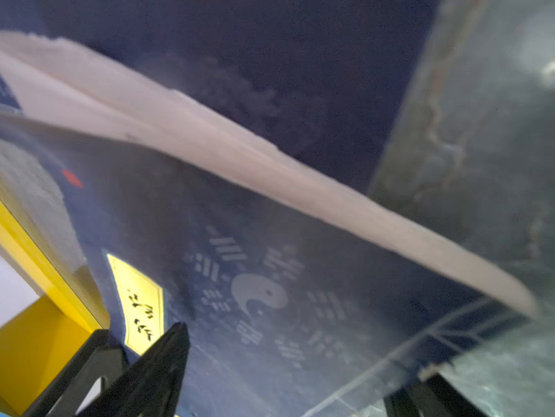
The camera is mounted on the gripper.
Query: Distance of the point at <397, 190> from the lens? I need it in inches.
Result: about 2.3 inches
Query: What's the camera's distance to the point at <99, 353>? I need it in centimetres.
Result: about 14.8 centimetres
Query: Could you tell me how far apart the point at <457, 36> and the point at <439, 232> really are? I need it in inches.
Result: about 1.6 inches
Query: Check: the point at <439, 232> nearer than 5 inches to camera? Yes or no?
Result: yes
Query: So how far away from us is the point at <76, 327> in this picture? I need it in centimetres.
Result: about 43.9 centimetres
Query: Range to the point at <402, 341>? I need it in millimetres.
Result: about 70 millimetres
